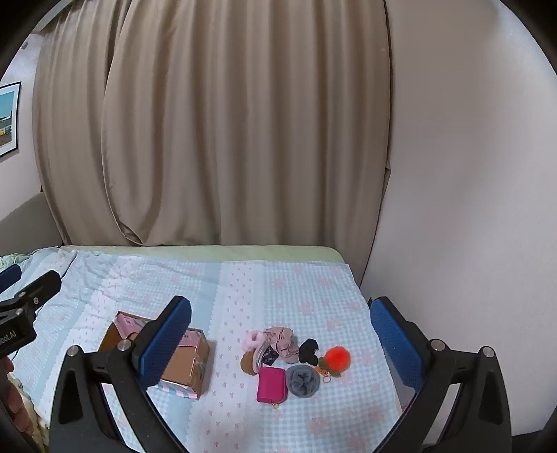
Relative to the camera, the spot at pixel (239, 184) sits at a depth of 0.93 m.
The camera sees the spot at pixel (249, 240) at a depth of 1.07 m.
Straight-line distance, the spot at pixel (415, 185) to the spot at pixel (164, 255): 1.12 m.
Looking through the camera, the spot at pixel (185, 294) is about 0.74 m away.
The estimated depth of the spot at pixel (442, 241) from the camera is 0.50 m.
